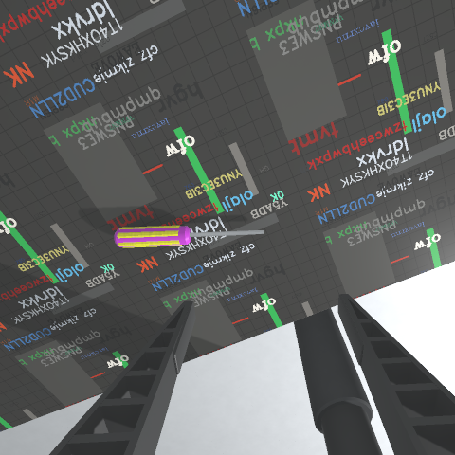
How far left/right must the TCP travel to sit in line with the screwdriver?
Left: 0.104 meters.
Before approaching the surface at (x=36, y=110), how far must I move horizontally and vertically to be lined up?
Left: 0.215 meters / up: 0.111 meters.
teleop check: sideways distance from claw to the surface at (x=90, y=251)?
Left: 0.198 meters.
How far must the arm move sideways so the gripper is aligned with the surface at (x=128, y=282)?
Left: 0.163 meters.
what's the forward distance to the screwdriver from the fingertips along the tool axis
0.142 meters.
